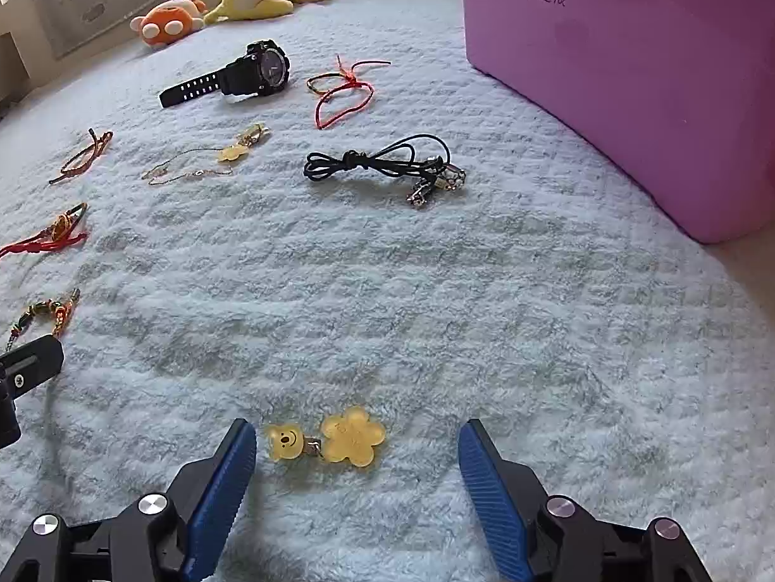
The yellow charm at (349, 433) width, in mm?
Roughly 20 mm.

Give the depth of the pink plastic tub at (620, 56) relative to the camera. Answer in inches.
Close to 5.5 in.

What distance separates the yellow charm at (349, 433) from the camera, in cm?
About 12.2 cm from the camera.

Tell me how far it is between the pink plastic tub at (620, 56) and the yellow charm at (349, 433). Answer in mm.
Roughly 249 mm.

